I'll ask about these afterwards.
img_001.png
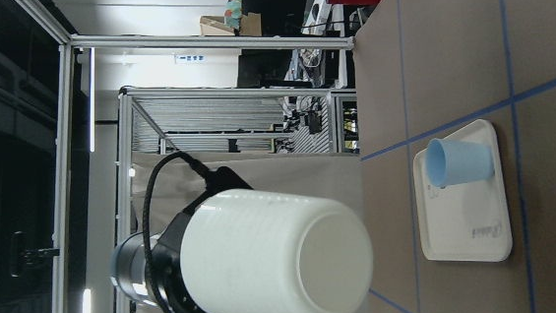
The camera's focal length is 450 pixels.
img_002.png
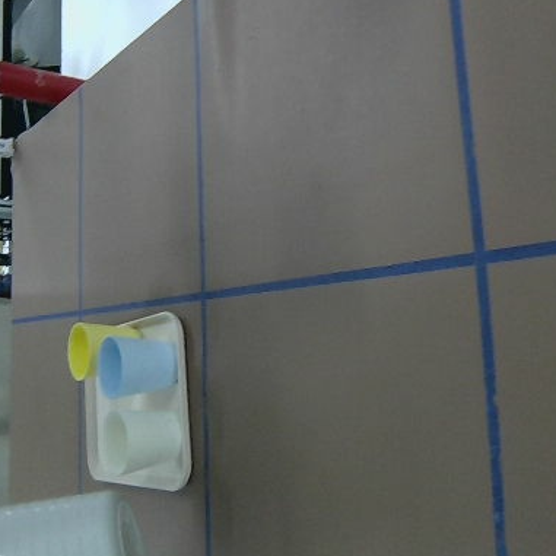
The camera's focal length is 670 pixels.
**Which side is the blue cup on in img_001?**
Right.

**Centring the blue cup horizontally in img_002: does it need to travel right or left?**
Right.

